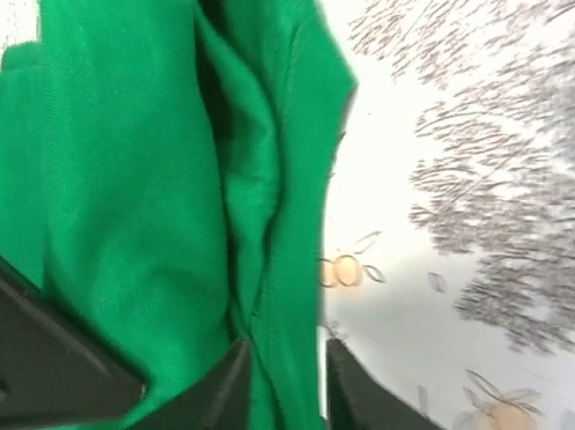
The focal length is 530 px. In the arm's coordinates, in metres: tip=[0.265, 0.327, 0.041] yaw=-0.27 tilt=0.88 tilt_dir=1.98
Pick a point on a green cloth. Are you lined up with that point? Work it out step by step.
Green cloth: pixel (140, 161)
Where the gripper would land if lowered straight down: (333, 329)
Error right in the picture ≈ -0.034 m
Error up in the picture ≈ 0.052 m
Picture right, in the arm's axes = (cos(yaw), sin(yaw)) = (cos(-0.27), sin(-0.27)) = (0.964, -0.267)
Picture up, in the arm's axes = (-sin(yaw), cos(yaw)) = (0.267, 0.964)
Move = error right × picture right + error up × picture up = -0.034 × (0.964, -0.267) + 0.052 × (0.267, 0.964) = (-0.019, 0.059) m
Target = tip + move = (0.265, 0.327) + (-0.019, 0.059) = (0.246, 0.386) m
Length of the move = √((-0.019)² + 0.059²) = 0.062 m
Lined up (within 0.02 m)? 0.062 ≥ 0.02, so no
